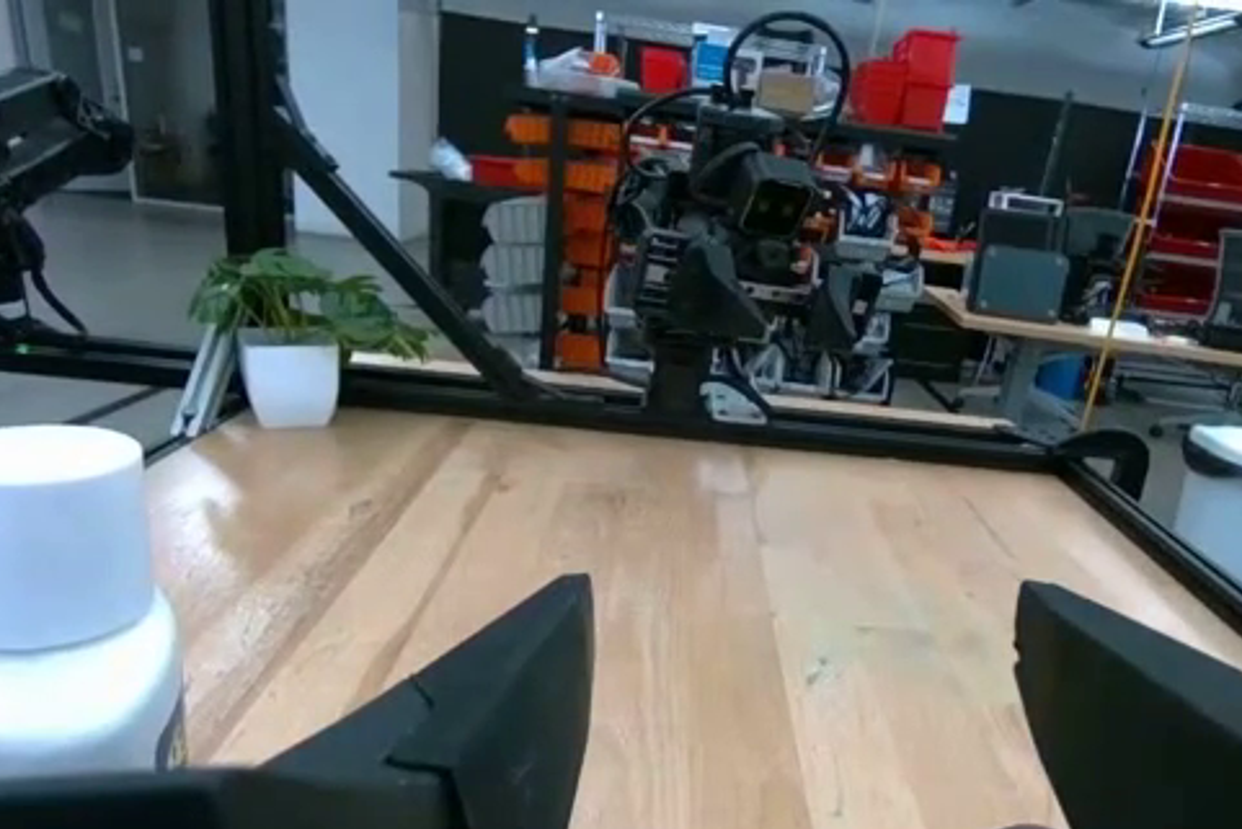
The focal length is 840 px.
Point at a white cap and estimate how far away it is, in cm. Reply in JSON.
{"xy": [37, 517], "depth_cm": 11.9}
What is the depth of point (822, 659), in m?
0.446
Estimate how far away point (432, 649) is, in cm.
41.0
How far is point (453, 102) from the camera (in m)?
4.848
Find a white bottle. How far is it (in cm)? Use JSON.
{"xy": [52, 659], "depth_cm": 12.8}
